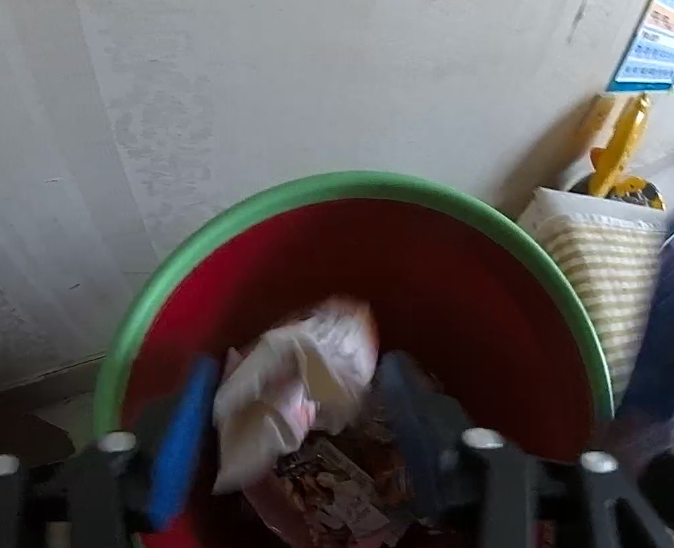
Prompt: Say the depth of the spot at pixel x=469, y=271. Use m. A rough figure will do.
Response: Approx. 0.23 meters

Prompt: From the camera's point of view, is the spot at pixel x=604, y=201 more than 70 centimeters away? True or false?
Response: False

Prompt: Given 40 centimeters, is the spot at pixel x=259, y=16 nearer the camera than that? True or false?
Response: True

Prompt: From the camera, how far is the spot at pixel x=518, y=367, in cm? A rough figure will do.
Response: Approx. 23 centimeters

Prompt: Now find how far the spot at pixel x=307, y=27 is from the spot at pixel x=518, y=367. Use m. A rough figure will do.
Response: Approx. 0.28 meters

